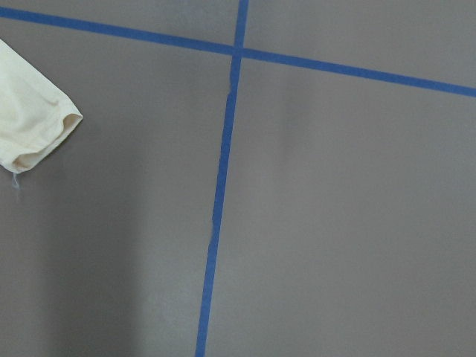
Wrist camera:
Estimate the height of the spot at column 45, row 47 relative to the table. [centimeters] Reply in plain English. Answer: Its height is 0.0 centimetres.
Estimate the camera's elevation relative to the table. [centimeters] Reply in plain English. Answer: The camera is at 36.3 centimetres.
